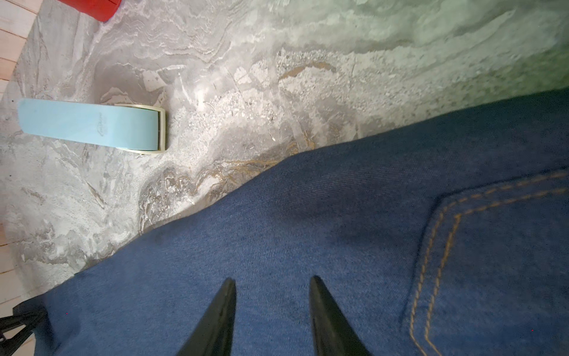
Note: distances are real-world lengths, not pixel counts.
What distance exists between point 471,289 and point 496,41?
11.2 centimetres

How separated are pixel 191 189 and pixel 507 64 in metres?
0.228

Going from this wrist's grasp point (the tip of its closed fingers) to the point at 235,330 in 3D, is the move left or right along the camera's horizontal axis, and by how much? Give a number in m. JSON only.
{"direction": "left", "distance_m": 0.033}

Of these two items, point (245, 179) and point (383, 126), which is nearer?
point (383, 126)

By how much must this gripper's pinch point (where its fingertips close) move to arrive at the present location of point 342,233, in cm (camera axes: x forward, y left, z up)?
(3.1, -4.3, 1.6)

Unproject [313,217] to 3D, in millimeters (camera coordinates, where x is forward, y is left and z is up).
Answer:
(134, -26, -26)

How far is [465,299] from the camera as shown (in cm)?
9.5

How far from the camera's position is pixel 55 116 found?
0.181 meters

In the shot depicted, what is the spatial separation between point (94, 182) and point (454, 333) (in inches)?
15.67

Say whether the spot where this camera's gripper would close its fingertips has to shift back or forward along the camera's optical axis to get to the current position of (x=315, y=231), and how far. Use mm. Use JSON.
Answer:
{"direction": "forward", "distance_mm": 39}

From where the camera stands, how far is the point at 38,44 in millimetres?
321

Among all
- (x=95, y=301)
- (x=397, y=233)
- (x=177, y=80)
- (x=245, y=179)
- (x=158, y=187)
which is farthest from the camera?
(x=95, y=301)

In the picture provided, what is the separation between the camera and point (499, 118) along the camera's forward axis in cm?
9.0

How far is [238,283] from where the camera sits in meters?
0.164

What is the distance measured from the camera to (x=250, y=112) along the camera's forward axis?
0.525 ft

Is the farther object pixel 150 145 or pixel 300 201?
pixel 150 145

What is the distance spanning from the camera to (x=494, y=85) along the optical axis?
9.8 cm

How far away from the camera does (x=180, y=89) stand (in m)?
0.191

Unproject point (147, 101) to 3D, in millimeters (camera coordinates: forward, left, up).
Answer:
(215, 137, 74)

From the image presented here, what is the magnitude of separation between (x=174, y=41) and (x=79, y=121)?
10.6 centimetres

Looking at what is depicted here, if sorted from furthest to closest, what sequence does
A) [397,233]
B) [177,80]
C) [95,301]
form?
[95,301], [177,80], [397,233]

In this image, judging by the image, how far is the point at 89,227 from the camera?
0.995ft

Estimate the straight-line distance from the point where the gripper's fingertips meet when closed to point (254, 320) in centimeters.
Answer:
8.8

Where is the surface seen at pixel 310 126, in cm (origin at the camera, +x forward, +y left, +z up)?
(14.0, -2.5, 3.3)

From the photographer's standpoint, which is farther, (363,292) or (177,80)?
(177,80)

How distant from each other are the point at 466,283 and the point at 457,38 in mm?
114

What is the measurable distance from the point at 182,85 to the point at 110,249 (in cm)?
24.7
